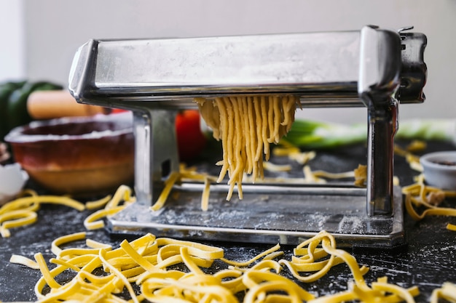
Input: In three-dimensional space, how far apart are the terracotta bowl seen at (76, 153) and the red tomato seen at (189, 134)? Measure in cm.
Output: Close to 18.5 cm.
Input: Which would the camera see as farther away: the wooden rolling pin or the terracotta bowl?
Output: The wooden rolling pin is further.
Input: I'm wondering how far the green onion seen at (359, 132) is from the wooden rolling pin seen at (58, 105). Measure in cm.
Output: Just about 35.1 cm.
